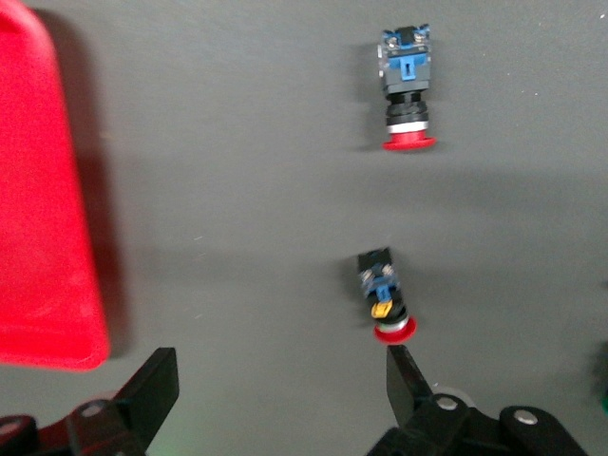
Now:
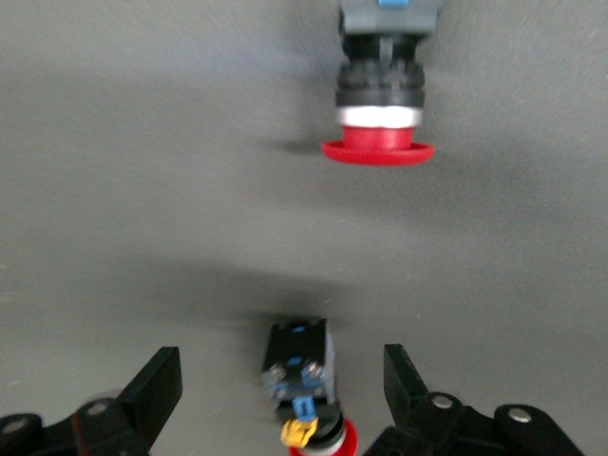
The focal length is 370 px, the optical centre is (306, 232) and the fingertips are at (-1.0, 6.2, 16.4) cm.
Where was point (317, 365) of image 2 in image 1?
[389, 265]
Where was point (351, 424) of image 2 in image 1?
[410, 316]
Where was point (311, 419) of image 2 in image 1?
[388, 300]
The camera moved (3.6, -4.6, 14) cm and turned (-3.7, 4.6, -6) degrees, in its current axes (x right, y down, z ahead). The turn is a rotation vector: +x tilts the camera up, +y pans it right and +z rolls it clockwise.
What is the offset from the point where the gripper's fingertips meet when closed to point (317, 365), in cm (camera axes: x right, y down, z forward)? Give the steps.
In image 1: (389, 265)
Lens distortion: small
Without the rotation = (389, 265) rotated by (3.7, -4.6, 6) degrees = (355, 248)
Shift in y = 248 - 365 = -117 px
Pixels from centre = 248 - 232 = 16 px
Depth = (focal length · move down - pixels from centre · move ahead) / shift = (370 · (-4.6) - 16 · 14) / (-117) = (-1702 - 224) / (-117) = -1926 / (-117) = 16.5 cm
Right of the camera = (x - centre x) · depth / focal length = (317 - 306) · 16.5 / 370 = 0.5 cm
Down from the camera = (y - centre y) · depth / focal length = (365 - 232) · 16.5 / 370 = 5.9 cm
Offset = (right, down, depth) - fingertips = (0.5, 5.9, 16.5) - (-1.0, 6.2, 16.4) = (1.5, -0.3, 0.1) cm
Would closing now pinch that exact spot? yes
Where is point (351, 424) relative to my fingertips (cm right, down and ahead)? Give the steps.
In image 1: (410, 316)
Lens distortion: small
Without the rotation = (410, 316) rotated by (3.7, -4.6, 6) degrees = (370, 298)
Shift in y = 298 - 424 = -126 px
Pixels from centre = 298 - 232 = 66 px
Depth = (focal length · move down - pixels from centre · move ahead) / shift = (370 · (-4.6) - 66 · 14) / (-126) = (-1702 - 924) / (-126) = -2626 / (-126) = 20.8 cm
Right of the camera = (x - centre x) · depth / focal length = (351 - 306) · 20.8 / 370 = 2.5 cm
Down from the camera = (y - centre y) · depth / focal length = (424 - 232) · 20.8 / 370 = 10.8 cm
Offset = (right, down, depth) - fingertips = (2.5, 10.8, 20.8) - (-1.0, 6.2, 16.4) = (3.5, 4.6, 4.4) cm
Would closing now pinch that exact spot? no
